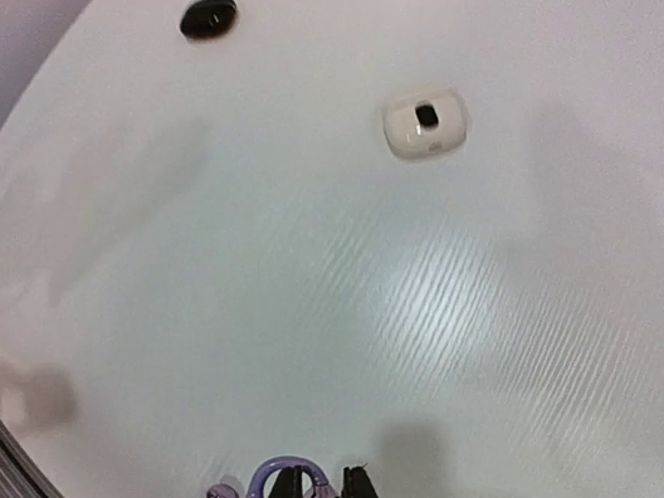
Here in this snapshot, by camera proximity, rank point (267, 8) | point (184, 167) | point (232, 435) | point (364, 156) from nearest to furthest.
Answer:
point (232, 435) < point (364, 156) < point (184, 167) < point (267, 8)

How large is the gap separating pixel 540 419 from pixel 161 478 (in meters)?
0.246

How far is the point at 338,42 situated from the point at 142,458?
0.350 m

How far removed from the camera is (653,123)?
24.8 cm

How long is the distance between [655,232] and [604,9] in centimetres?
20.8

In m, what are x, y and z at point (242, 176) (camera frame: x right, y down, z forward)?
(-0.064, -0.052, 0.302)

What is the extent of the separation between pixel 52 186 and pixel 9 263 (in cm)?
8.9

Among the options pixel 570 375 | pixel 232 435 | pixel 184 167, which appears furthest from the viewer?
pixel 184 167

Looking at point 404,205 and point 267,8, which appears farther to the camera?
point 267,8

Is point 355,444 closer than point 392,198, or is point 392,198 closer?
point 355,444

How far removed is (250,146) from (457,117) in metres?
0.149

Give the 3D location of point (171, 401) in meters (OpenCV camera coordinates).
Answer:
(-0.108, 0.103, 0.262)

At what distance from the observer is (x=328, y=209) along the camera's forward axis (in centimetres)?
28.0

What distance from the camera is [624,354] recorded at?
0.213m

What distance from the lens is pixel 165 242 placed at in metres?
0.301

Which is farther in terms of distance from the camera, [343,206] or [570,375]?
[343,206]

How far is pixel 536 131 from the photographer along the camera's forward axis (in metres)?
0.265

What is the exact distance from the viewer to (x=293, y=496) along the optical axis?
7.6 cm

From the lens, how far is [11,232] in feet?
1.157

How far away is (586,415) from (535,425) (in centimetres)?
3.3

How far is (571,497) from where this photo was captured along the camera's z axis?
0.640 ft

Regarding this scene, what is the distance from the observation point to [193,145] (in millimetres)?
322

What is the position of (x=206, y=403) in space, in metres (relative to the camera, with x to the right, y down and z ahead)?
(-0.081, 0.099, 0.257)
